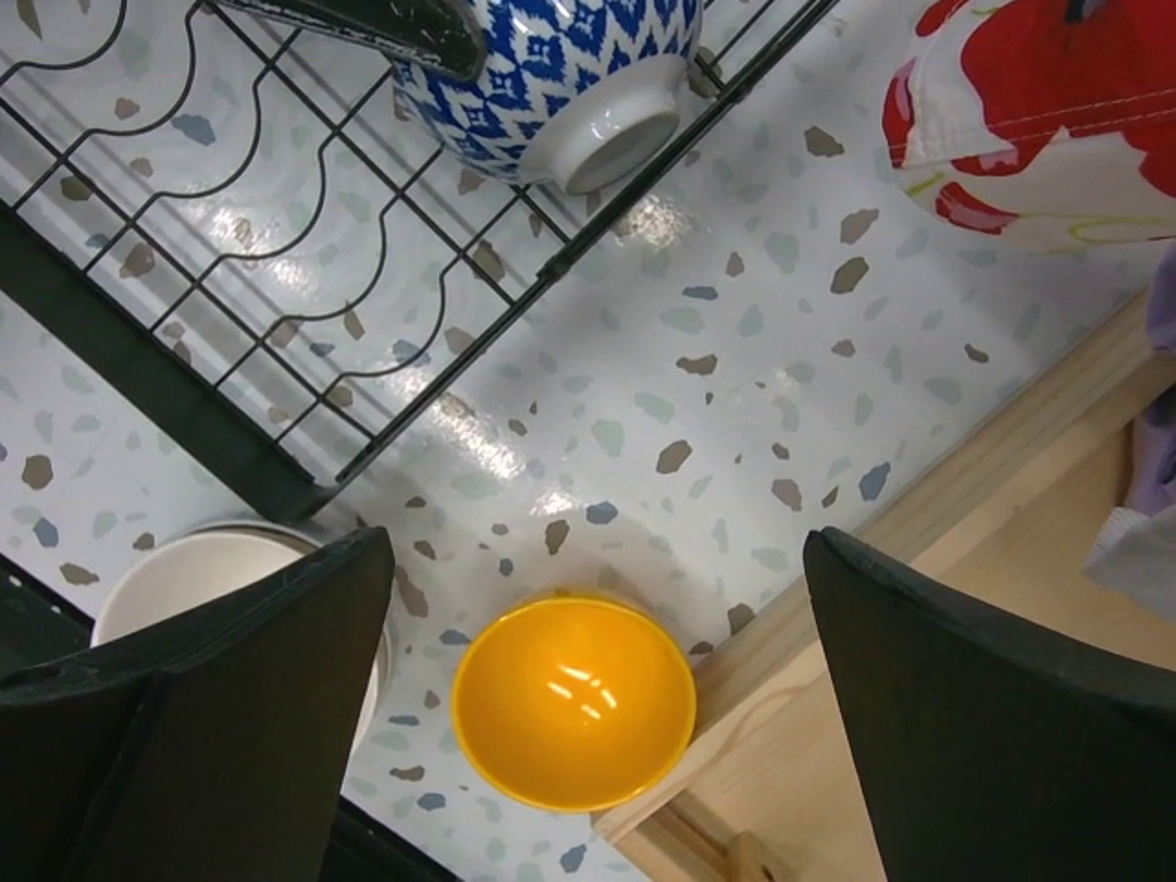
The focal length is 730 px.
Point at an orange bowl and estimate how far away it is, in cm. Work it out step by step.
Location: (576, 702)
Endpoints: (492, 785), (656, 621)
Apparent size = √((656 − 492)² + (785 − 621)²) = 232 px
Physical size ≈ 11.1 cm
Distance = focal length × physical size / apparent size = 730 × 11.1 / 232 = 34.9 cm
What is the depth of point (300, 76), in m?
0.312
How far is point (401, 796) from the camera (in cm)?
40.5
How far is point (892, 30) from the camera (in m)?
0.312
